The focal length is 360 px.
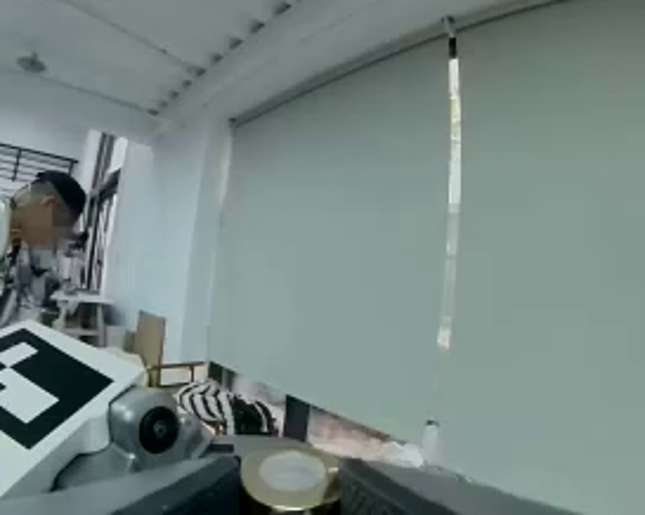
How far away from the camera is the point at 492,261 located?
1.382 metres

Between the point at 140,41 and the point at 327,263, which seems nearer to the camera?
the point at 327,263

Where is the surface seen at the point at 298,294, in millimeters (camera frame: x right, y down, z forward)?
(-138, 216, 2097)

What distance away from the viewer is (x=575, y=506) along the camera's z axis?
0.962m

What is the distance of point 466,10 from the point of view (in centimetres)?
157.4

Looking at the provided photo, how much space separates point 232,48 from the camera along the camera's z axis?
8.443 feet

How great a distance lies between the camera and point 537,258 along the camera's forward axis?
4.141 feet

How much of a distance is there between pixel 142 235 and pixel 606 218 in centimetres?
377.3

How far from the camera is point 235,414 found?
1.682 metres

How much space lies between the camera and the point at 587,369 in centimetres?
106.9

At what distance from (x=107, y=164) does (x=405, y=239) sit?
25.198 ft

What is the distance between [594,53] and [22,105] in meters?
4.464

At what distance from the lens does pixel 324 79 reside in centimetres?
224.7

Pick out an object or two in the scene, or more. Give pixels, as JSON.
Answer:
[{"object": "shiny gold cap", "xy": [291, 492]}]

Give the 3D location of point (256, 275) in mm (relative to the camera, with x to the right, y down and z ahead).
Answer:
(-451, 119, 2407)

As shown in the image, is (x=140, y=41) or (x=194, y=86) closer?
(x=140, y=41)

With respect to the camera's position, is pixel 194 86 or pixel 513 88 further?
pixel 194 86

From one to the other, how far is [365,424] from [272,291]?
101.3 cm
